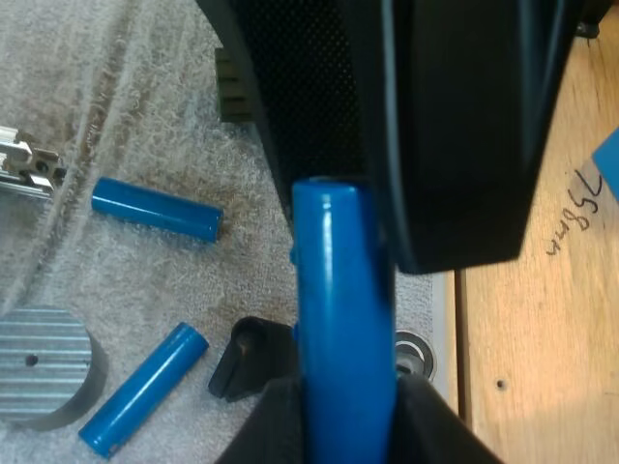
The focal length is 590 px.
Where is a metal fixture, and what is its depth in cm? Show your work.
Location: (33, 171)
Edges: (23, 194), (35, 140)
Size in pixels = sqrt((35 - 23)**2 + (194 - 140)**2) = 55 px
Real size ~ 3.0 cm
Depth = focal length * real size / size in pixels = 590 * 3.0 / 55 = 32.2 cm
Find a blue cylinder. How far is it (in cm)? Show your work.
Location: (119, 418)
Edges: (130, 377), (159, 403)
Size in pixels = sqrt((159 - 130)**2 + (403 - 377)**2) = 39 px
Real size ~ 1.7 cm
Depth = focal length * real size / size in pixels = 590 * 1.7 / 39 = 25.7 cm
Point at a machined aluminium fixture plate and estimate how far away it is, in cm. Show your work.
Location: (52, 362)
Edges: (53, 307), (53, 427)
Size in pixels = 427 - 307 = 120 px
Real size ~ 5.1 cm
Depth = focal length * real size / size in pixels = 590 * 5.1 / 120 = 25.1 cm
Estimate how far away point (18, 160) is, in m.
0.300
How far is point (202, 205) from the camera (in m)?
0.306
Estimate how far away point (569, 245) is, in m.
0.337
